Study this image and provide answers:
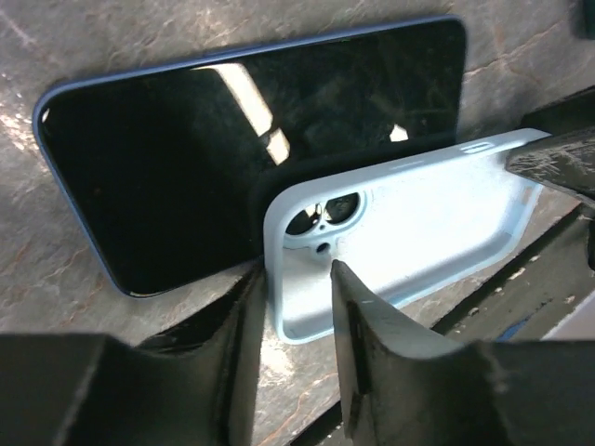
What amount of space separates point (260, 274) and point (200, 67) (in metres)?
0.07

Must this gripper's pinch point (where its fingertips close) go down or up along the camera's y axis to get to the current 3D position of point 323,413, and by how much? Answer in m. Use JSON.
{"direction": "down", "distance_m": 0.097}

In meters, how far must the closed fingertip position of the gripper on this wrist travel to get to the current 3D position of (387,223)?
0.05

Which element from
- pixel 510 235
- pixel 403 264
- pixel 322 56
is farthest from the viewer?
pixel 510 235

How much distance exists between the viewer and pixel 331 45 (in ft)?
0.39

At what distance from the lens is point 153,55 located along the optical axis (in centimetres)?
10.1

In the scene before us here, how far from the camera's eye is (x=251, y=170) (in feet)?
0.41

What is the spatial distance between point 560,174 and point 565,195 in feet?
0.33

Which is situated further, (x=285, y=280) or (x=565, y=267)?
(x=565, y=267)

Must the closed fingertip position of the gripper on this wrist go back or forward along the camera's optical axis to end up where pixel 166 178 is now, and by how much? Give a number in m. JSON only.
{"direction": "back", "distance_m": 0.036}

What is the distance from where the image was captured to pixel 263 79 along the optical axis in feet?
0.37

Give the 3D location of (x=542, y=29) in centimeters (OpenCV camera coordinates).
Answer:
(10.8, -8.9, 16.3)

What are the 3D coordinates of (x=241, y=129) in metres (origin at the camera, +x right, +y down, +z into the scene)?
(-0.020, -0.031, 0.118)

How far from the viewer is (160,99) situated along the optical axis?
4.05 inches

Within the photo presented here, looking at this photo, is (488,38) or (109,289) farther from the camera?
(488,38)

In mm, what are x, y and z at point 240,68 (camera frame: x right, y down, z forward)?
(-19, -47, 109)

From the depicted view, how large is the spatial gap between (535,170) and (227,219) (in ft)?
0.46

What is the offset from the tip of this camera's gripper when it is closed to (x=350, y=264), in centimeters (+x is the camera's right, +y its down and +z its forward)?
(2.4, -0.1, 1.7)

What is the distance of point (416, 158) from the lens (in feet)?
0.47

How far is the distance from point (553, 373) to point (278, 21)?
114 mm

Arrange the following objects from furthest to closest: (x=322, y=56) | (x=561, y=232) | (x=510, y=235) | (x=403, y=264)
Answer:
(x=561, y=232) > (x=510, y=235) > (x=403, y=264) > (x=322, y=56)

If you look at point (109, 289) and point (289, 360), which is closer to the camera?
point (109, 289)

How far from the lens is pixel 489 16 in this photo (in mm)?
147

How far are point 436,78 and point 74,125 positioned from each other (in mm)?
128

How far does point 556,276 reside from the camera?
0.28m

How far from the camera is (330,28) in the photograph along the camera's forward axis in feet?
0.39

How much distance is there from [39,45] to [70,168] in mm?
31
